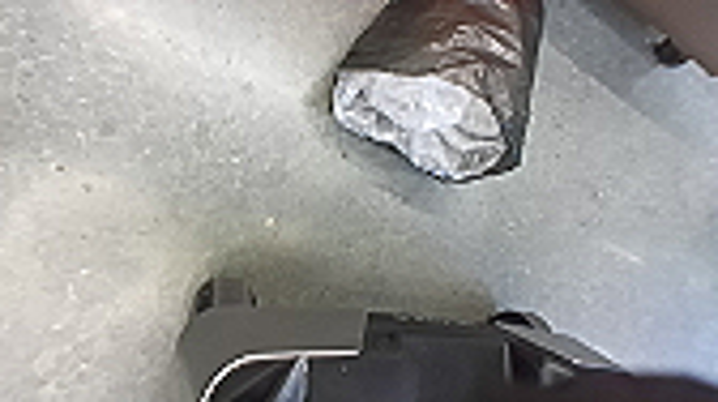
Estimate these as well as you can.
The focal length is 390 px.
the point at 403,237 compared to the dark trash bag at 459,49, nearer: dark trash bag at 459,49
